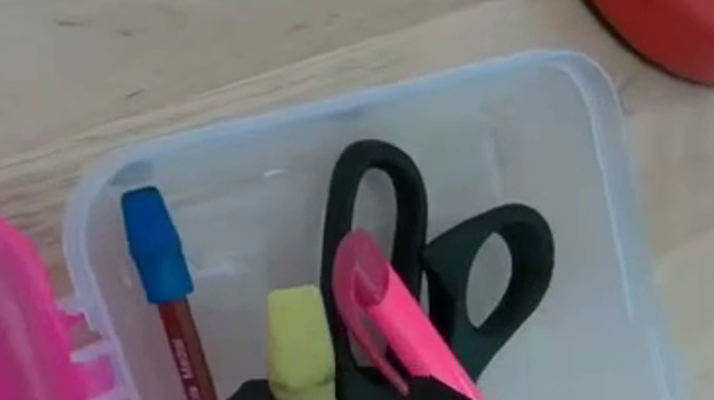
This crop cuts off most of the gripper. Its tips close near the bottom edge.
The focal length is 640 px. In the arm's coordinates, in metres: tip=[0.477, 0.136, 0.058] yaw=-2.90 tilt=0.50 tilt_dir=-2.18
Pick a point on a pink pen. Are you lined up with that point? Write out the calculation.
Pink pen: at (401, 326)
Spot straight below the gripper: (336, 396)
Gap right in the picture ≈ 0.033 m
Gap up in the picture ≈ 0.008 m
Picture right, in the arm's axes = (cos(yaw), sin(yaw)) = (cos(-2.90), sin(-2.90)) = (-0.971, -0.239)
Picture up, in the arm's axes = (-sin(yaw), cos(yaw)) = (0.239, -0.971)
Move = gap right × picture right + gap up × picture up = 0.033 × (-0.971, -0.239) + 0.008 × (0.239, -0.971) = (-0.030, -0.016) m
Target = tip + move = (0.477, 0.136) + (-0.030, -0.016) = (0.447, 0.120) m
Length of the move = √((-0.030)² + (-0.016)²) = 0.034 m
Lined up (within 0.02 m)? 0.034 ≥ 0.02, so no
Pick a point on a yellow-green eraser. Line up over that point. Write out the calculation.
Yellow-green eraser: at (303, 389)
Spot straight below the gripper: (336, 396)
Gap right in the picture ≈ -0.007 m
Gap up in the picture ≈ 0.002 m
Picture right, in the arm's axes = (cos(yaw), sin(yaw)) = (cos(-2.90), sin(-2.90)) = (-0.971, -0.239)
Picture up, in the arm's axes = (-sin(yaw), cos(yaw)) = (0.239, -0.971)
Move = gap right × picture right + gap up × picture up = -0.007 × (-0.971, -0.239) + 0.002 × (0.239, -0.971) = (0.007, 0.000) m
Target = tip + move = (0.477, 0.136) + (0.007, 0.000) = (0.484, 0.136) m
Length of the move = √(0.007² + 0.000²) = 0.007 m
Already lined up (within 0.02 m)? 0.007 < 0.02, so yes
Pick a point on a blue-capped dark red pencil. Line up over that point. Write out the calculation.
Blue-capped dark red pencil: at (171, 312)
Spot straight below the gripper: (336, 396)
Gap right in the picture ≈ -0.018 m
Gap up in the picture ≈ 0.012 m
Picture right, in the arm's axes = (cos(yaw), sin(yaw)) = (cos(-2.90), sin(-2.90)) = (-0.971, -0.239)
Picture up, in the arm's axes = (-sin(yaw), cos(yaw)) = (0.239, -0.971)
Move = gap right × picture right + gap up × picture up = -0.018 × (-0.971, -0.239) + 0.012 × (0.239, -0.971) = (0.020, -0.007) m
Target = tip + move = (0.477, 0.136) + (0.020, -0.007) = (0.497, 0.129) m
Length of the move = √(0.020² + (-0.007)²) = 0.021 m
Already lined up (within 0.02 m)? 0.021 ≥ 0.02, so no
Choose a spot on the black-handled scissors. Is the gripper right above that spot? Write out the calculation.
Black-handled scissors: at (458, 297)
Spot straight below the gripper: (336, 396)
Gap right in the picture ≈ 0.055 m
Gap up in the picture ≈ 0.014 m
Picture right, in the arm's axes = (cos(yaw), sin(yaw)) = (cos(-2.90), sin(-2.90)) = (-0.971, -0.239)
Picture up, in the arm's axes = (-sin(yaw), cos(yaw)) = (0.239, -0.971)
Move = gap right × picture right + gap up × picture up = 0.055 × (-0.971, -0.239) + 0.014 × (0.239, -0.971) = (-0.050, -0.027) m
Target = tip + move = (0.477, 0.136) + (-0.050, -0.027) = (0.427, 0.109) m
Length of the move = √((-0.050)² + (-0.027)²) = 0.057 m
Lined up (within 0.02 m)? 0.057 ≥ 0.02, so no
